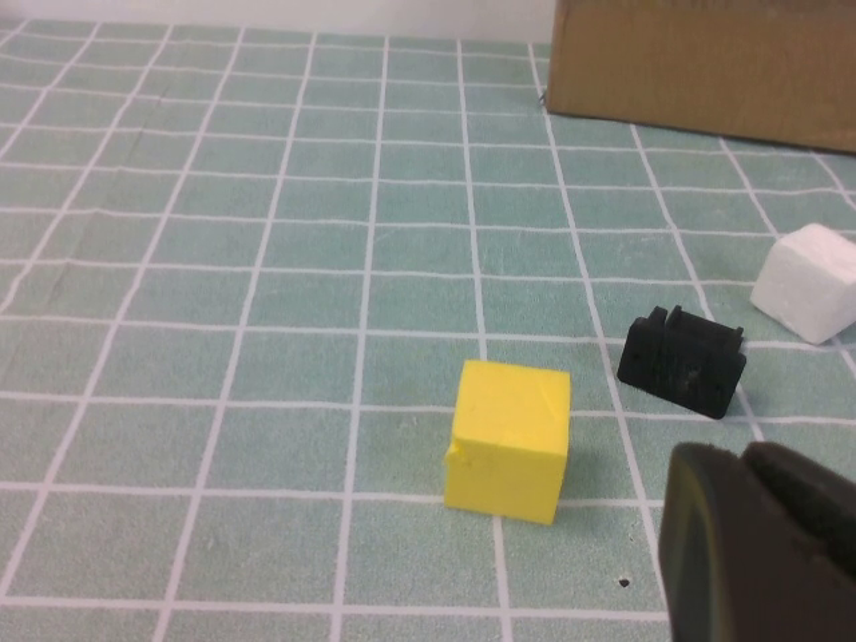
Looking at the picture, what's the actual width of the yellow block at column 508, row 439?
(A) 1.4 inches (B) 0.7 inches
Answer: (A)
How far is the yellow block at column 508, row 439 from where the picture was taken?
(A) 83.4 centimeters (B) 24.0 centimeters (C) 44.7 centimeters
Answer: (B)
